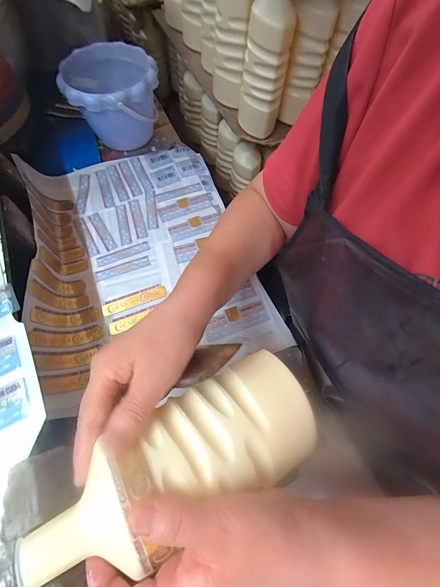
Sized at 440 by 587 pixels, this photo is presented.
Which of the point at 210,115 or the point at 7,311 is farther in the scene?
the point at 210,115

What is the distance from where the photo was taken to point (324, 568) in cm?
16.2

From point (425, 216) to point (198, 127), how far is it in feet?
3.01

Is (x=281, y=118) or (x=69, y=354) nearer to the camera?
(x=69, y=354)

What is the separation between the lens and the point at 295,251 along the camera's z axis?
27.2cm

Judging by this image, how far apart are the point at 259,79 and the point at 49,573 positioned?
2.026 ft

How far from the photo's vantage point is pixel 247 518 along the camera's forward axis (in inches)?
6.58

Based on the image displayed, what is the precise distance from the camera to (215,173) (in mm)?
867

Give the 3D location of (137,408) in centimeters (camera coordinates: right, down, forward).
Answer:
(-5.7, 7.9, 18.1)

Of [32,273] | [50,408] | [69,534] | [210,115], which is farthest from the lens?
[210,115]

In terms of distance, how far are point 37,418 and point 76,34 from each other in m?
0.70

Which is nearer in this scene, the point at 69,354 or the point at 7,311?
the point at 7,311

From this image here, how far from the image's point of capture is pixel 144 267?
1.337ft

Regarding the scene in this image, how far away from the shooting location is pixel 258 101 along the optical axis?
0.45m

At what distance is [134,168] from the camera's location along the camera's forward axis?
491 millimetres

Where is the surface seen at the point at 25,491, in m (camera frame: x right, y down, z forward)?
(-0.129, 0.132, 0.174)

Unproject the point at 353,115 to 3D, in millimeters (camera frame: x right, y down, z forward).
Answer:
(99, -132, 194)

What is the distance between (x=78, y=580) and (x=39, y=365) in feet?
0.68

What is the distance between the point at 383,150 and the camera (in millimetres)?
181

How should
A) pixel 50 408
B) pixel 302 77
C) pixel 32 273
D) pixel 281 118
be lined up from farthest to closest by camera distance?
pixel 281 118 → pixel 302 77 → pixel 32 273 → pixel 50 408

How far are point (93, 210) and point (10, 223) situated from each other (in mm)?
161

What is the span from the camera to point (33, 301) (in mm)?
325

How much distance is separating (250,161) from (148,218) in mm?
333
